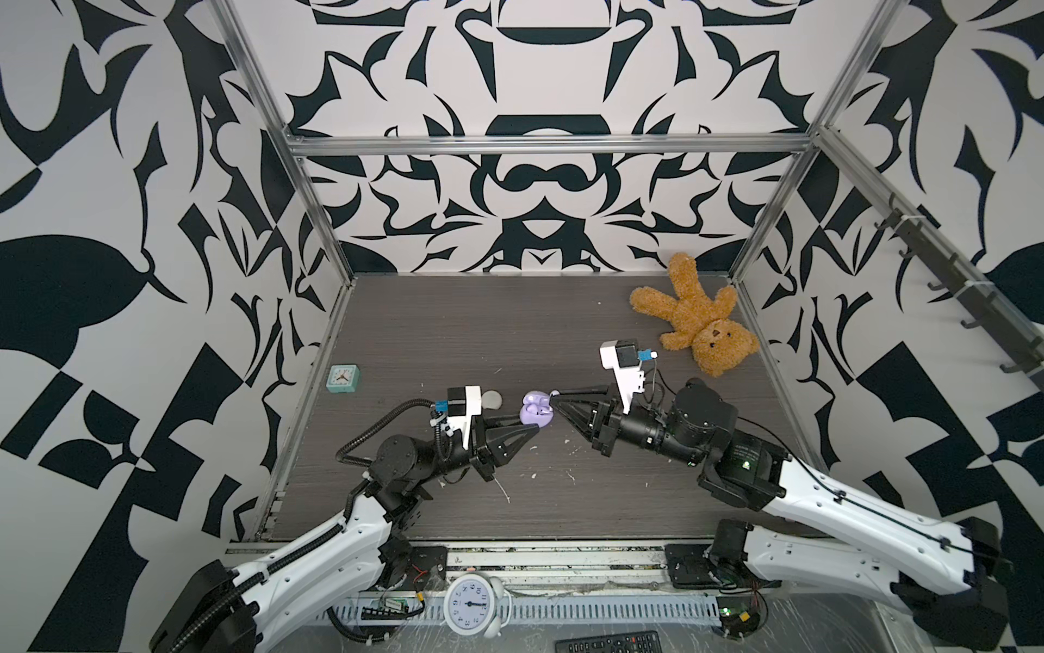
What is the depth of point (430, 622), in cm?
70.2
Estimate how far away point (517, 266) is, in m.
1.278
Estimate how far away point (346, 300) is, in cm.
122.2
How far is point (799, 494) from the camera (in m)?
0.466
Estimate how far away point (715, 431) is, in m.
0.465
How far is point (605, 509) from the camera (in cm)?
83.0
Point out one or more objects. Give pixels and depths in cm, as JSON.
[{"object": "white round alarm clock", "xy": [474, 603], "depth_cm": 69.7}, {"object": "green circuit board", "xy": [739, 616], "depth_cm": 71.6}, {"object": "white slotted cable duct", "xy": [524, 609], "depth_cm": 72.0}, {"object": "small teal square clock", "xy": [345, 377], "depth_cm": 99.0}, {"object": "brown teddy bear", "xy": [720, 345], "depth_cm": 98.1}]
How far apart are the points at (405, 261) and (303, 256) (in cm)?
28.5
